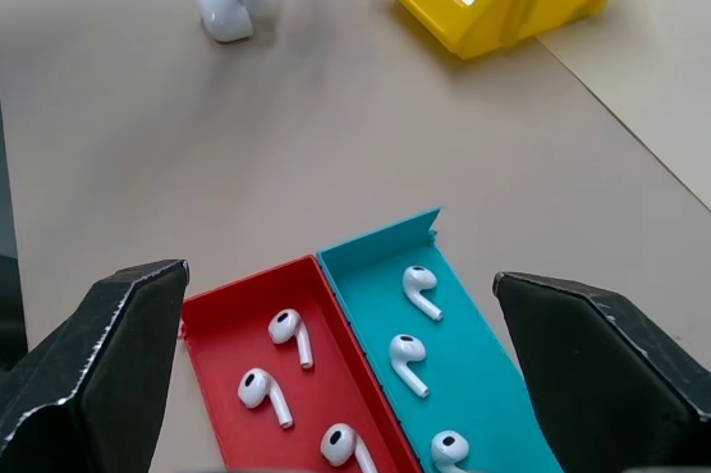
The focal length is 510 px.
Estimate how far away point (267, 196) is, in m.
0.314
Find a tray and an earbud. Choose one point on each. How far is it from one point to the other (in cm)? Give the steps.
Tray: pixel (228, 339), depth ≈ 25.4 cm
Earbud: pixel (342, 441), depth ≈ 21.8 cm
Gap in the image plane ≈ 6.6 cm
Depth gap = 25.4 - 21.8 = 3.6 cm
Straight-line distance = √(gap in the image plane² + depth gap²) = √(6.6² + 3.6²) = 7.5 cm
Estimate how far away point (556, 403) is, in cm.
8.3
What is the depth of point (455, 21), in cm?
35.5
